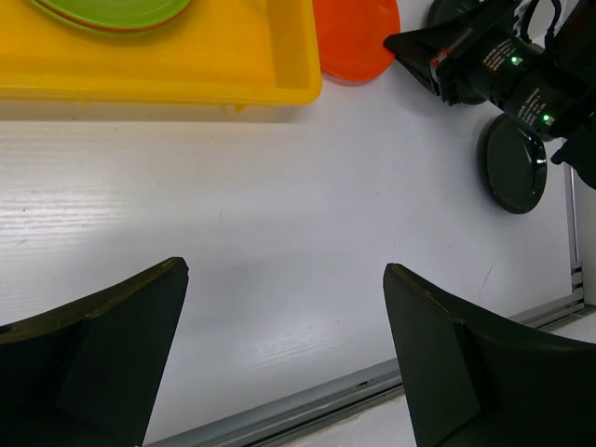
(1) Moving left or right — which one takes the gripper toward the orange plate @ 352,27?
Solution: right
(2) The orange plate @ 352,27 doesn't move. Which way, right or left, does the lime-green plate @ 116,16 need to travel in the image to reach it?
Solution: right
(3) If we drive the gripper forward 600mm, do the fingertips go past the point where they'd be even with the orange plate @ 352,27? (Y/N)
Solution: Y
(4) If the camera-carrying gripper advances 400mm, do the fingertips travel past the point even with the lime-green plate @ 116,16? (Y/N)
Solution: Y
